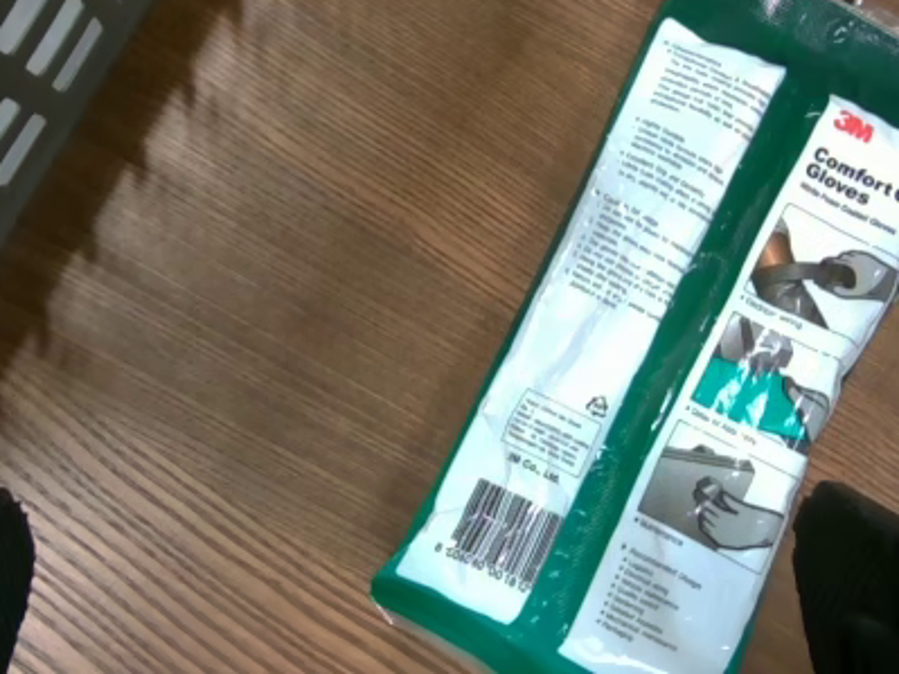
Which side of the green package do I put my fingers on to slide it farther from the gripper, left or right, in the camera view?
[A] left
[B] right
[A] left
If the gripper sweeps from the far left of the camera view to the far right, does it pass the green package after or before passing its current position?
[A] before
[B] after
[B] after
